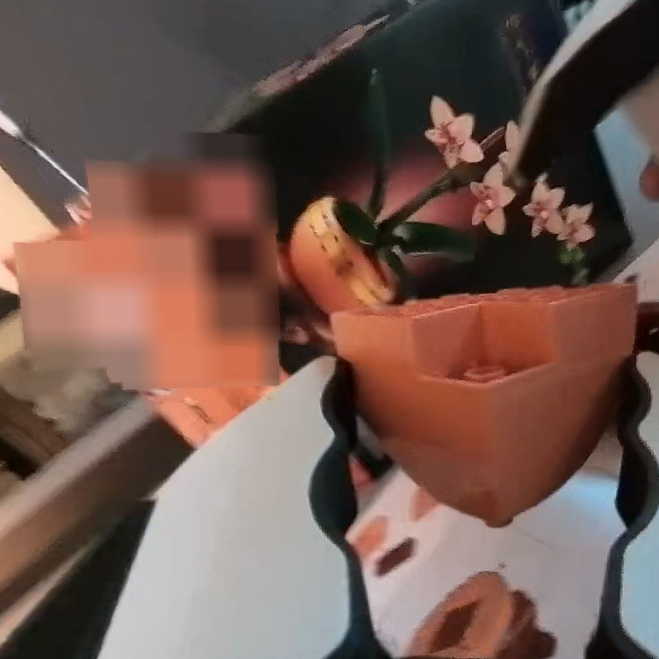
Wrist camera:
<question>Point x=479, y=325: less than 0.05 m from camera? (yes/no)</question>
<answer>no</answer>
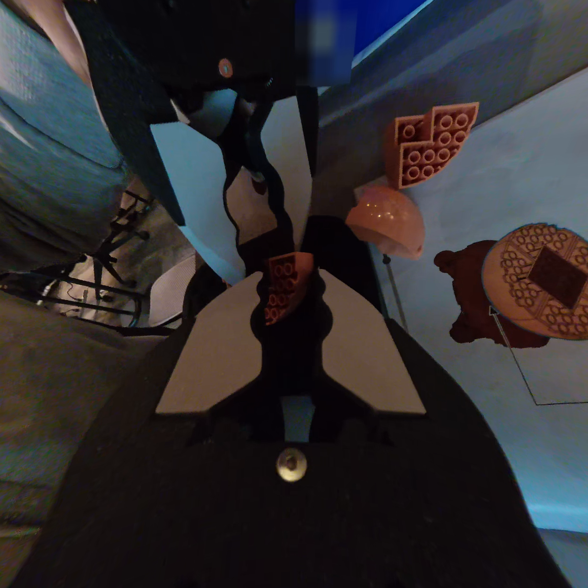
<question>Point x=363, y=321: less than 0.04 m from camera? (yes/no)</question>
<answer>no</answer>
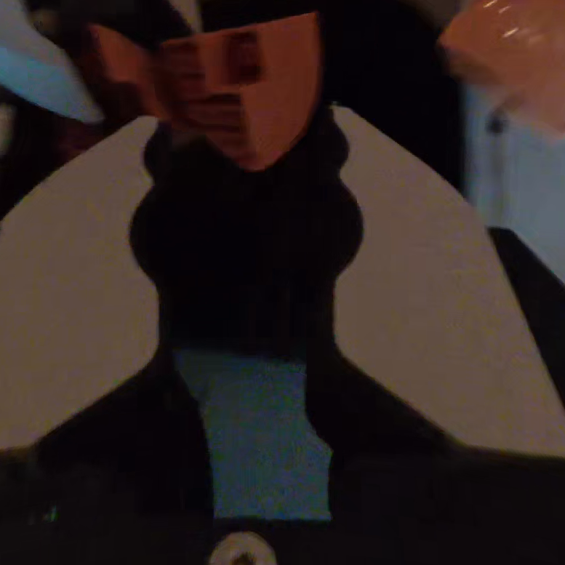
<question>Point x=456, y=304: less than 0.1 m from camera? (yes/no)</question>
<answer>yes</answer>
